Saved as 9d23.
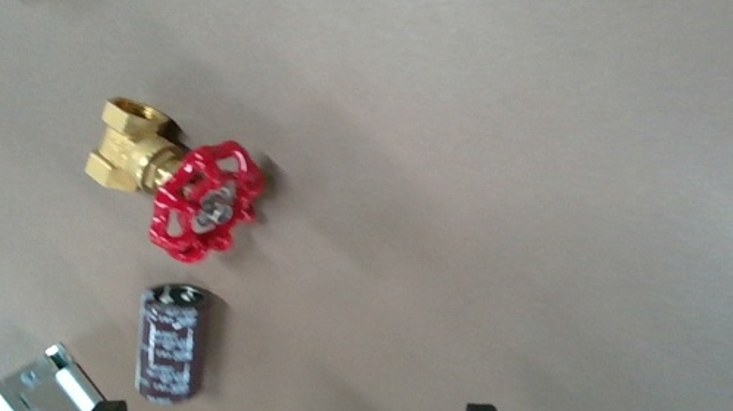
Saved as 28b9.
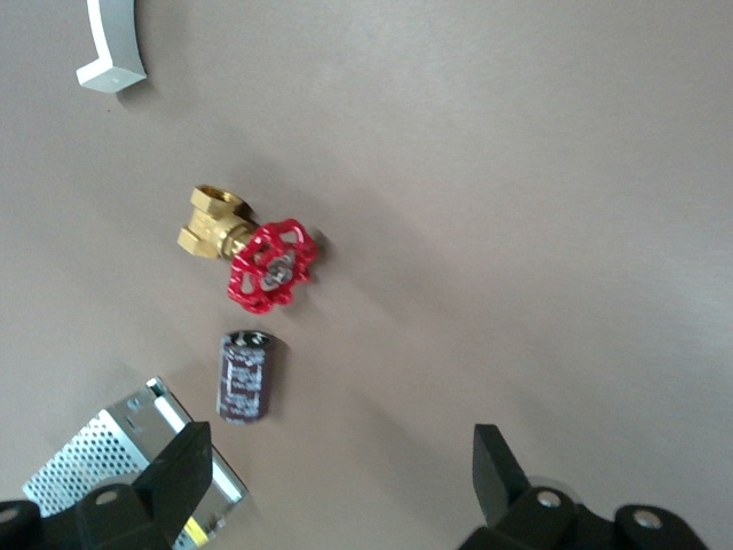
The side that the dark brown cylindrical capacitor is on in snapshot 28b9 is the left.
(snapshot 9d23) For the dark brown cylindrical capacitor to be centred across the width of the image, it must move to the right.
